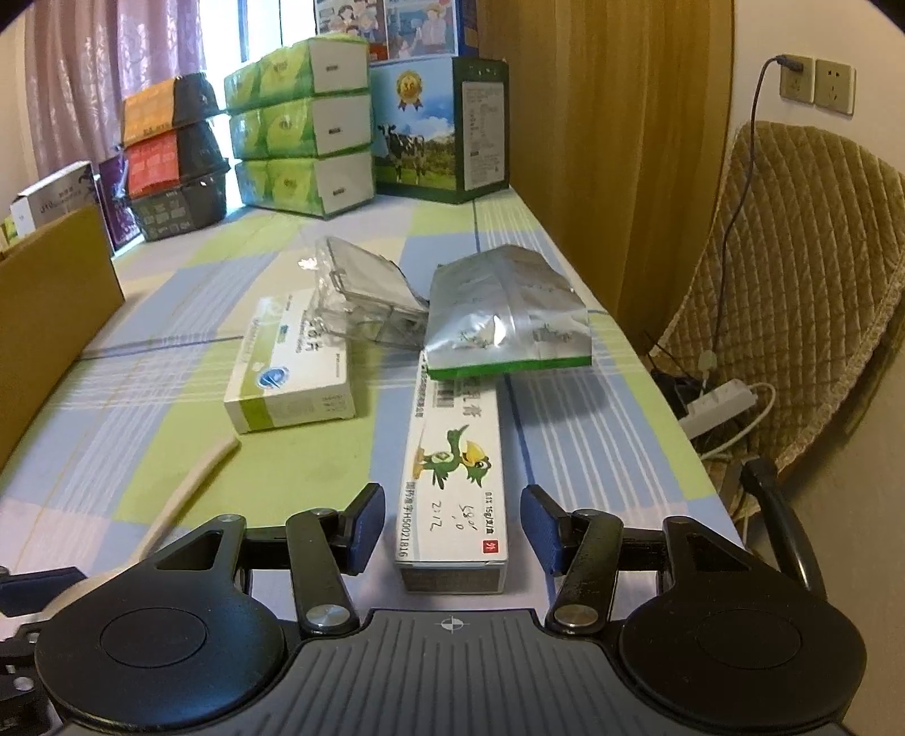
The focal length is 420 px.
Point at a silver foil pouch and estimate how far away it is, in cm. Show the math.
Location: (504, 317)
Opposite edges: (428, 317), (582, 301)
Size in pixels = √((582 − 428)² + (317 − 301)²) = 155 px
Actual size ≈ 8.1 cm
Depth = focal length × actual size / size in pixels = 420 × 8.1 / 155 = 21.9 cm
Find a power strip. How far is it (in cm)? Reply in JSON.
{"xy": [719, 402], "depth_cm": 54.0}
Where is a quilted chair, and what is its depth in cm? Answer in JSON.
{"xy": [804, 295], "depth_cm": 43.7}
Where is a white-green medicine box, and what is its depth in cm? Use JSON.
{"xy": [292, 368], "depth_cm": 22.4}
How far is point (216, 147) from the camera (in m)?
0.51
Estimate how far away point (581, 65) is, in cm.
52.2
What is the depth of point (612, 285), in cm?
80.8
